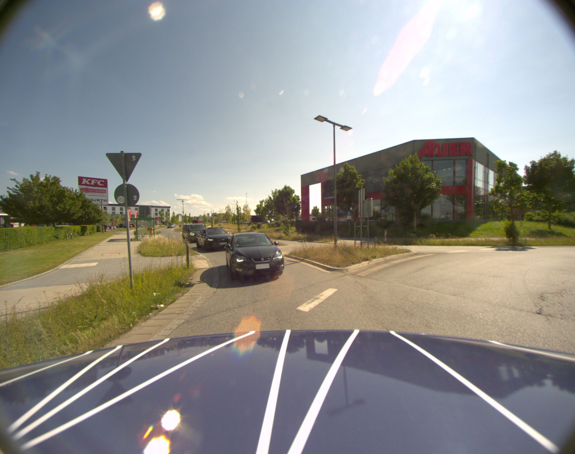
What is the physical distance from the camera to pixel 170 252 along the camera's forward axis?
470 inches

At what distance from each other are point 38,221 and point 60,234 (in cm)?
216

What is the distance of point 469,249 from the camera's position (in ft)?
41.2

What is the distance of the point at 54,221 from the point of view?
65.3 ft

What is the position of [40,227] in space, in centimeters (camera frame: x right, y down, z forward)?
(-2151, -15, 1754)

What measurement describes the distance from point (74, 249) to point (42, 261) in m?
5.15

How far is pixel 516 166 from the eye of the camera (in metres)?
14.1

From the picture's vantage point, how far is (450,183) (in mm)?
27569

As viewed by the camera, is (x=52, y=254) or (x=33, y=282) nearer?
(x=33, y=282)

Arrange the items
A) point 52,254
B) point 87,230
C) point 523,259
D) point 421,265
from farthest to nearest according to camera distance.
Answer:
1. point 87,230
2. point 52,254
3. point 523,259
4. point 421,265

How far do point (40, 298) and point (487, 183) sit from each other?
147 ft

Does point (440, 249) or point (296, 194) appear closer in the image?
point (440, 249)

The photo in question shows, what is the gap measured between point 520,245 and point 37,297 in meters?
23.6

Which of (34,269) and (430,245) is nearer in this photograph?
(34,269)

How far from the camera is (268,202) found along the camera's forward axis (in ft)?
131

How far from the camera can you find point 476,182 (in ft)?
85.7

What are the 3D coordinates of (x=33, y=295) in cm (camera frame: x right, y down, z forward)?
(-691, 179, 547)

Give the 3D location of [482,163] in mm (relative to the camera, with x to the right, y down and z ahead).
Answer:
(27037, -9250, 28187)

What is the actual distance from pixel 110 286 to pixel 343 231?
2552 centimetres

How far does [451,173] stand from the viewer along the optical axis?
91.7ft

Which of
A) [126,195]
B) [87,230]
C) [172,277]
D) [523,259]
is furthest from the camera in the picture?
[87,230]

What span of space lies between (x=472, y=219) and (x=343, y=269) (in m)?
29.2

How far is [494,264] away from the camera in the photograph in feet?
25.9
